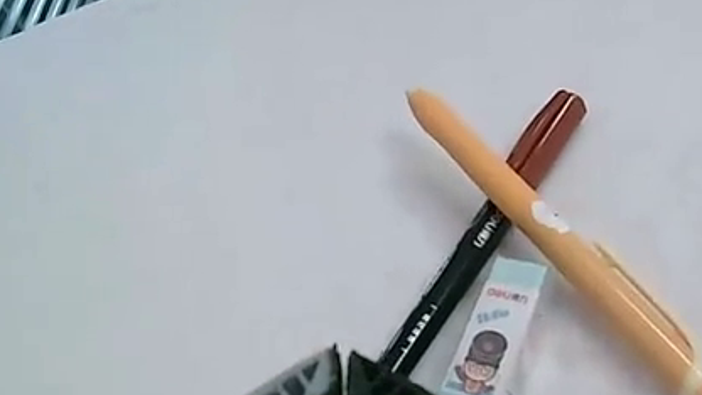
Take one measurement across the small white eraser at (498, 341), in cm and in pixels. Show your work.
Actual size ≈ 1.4 cm
Edges: (466, 328), (522, 351)
Size in pixels = √((522 − 466)² + (351 − 328)²) = 61 px
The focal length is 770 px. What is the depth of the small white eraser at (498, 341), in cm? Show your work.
Depth = focal length × actual size / size in pixels = 770 × 1.4 / 61 = 17.7 cm
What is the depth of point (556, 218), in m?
0.180
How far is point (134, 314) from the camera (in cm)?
23.7
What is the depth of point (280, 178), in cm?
24.7
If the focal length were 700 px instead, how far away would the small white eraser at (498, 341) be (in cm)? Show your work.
Depth = focal length × actual size / size in pixels = 700 × 1.4 / 61 = 16.1 cm
